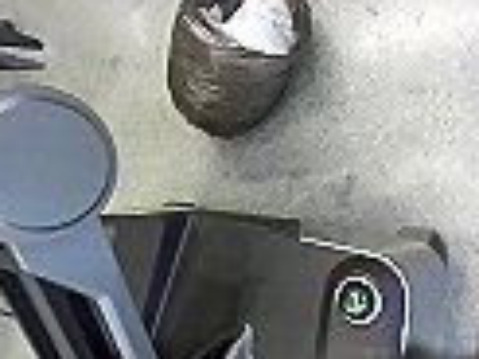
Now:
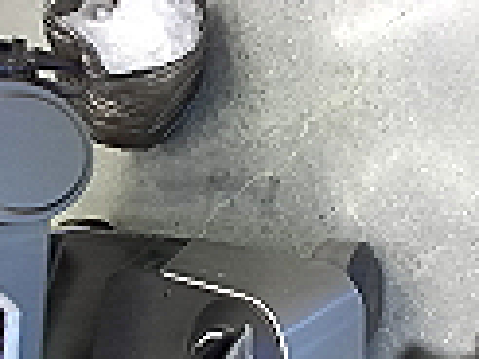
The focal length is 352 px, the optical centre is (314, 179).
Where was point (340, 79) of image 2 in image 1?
[414, 98]
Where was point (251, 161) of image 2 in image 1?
[330, 161]
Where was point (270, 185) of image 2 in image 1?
[347, 182]
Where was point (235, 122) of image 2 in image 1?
[317, 128]
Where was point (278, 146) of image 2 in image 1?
[355, 150]
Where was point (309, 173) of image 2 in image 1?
[383, 174]
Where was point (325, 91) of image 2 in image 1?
[399, 107]
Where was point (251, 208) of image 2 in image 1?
[329, 200]
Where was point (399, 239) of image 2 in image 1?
[460, 230]
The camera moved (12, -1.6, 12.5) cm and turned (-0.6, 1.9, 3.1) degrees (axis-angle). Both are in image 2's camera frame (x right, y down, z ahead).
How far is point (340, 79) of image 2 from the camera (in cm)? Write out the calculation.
Match in image 1: (414, 98)
Lens distortion: small
Without the rotation = (414, 98) rotated by (0.6, -1.9, -3.1) degrees = (397, 90)
Shift in x = 397 - 340 = 57 px
Pixels from centre = 397 - 314 = 83 px
Depth = (focal length * move right - pixels from centre * move ahead) / shift = (352 * 12 - 83 * 12.5) / 57 = (4224 - 1037.5) / 57 = 3186.5 / 57 = 55.9 cm
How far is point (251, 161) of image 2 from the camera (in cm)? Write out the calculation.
Match in image 1: (330, 161)
Lens distortion: small
Without the rotation = (330, 161) rotated by (0.6, -1.9, -3.1) degrees = (317, 157)
Shift in x = 317 - 251 = 66 px
Pixels from centre = 317 - 314 = 3 px
Depth = (focal length * move right - pixels from centre * move ahead) / shift = (352 * 12 - 3 * 12.5) / 66 = (4224 - 37.5) / 66 = 4186.5 / 66 = 63.4 cm
